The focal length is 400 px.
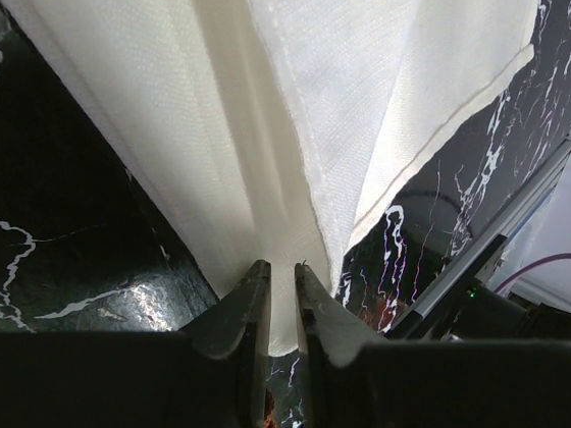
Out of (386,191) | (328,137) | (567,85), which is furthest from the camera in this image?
(567,85)

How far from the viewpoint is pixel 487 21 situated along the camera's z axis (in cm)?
20.4

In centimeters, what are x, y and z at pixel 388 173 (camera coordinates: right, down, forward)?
(5.1, -2.0, 19.7)

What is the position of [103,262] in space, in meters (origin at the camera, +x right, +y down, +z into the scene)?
(-0.051, 0.014, 0.112)

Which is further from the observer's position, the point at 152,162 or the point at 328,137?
the point at 328,137

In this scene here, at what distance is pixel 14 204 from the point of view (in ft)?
0.293

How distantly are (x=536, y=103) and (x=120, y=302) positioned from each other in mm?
366

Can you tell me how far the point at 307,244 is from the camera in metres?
0.159

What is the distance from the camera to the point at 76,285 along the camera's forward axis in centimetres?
10.9

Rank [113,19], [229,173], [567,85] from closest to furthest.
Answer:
[113,19]
[229,173]
[567,85]

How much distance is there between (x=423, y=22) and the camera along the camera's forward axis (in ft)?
0.541

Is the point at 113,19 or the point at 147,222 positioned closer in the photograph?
the point at 113,19

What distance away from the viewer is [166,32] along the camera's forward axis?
0.306ft

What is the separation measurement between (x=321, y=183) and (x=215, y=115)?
5.4cm

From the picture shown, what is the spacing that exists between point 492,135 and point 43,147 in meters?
0.297

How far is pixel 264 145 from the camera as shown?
0.130m

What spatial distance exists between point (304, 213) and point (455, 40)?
0.116 metres

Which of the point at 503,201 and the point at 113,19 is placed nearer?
the point at 113,19

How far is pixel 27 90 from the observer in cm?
8.2

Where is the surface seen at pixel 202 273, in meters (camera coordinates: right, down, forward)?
(-0.030, 0.021, 0.142)

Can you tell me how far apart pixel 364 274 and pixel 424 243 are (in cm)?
7.7

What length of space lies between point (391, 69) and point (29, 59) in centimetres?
12.5

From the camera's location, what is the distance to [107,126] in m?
0.095
